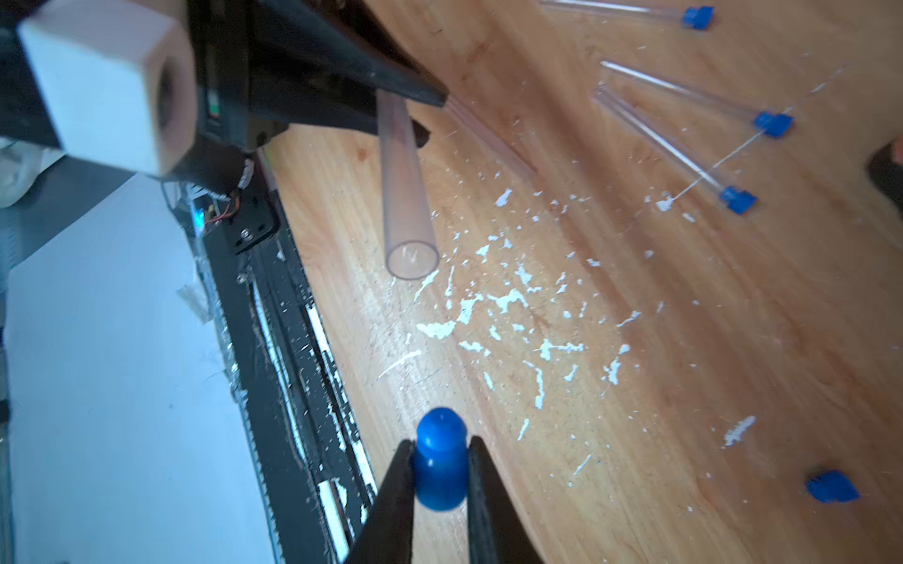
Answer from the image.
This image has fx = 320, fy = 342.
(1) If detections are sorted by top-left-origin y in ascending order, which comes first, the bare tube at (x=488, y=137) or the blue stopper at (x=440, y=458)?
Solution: the bare tube
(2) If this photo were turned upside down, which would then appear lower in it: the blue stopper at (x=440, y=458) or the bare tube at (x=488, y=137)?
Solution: the bare tube
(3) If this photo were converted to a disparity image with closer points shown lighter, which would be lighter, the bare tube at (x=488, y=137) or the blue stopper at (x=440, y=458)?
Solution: the blue stopper
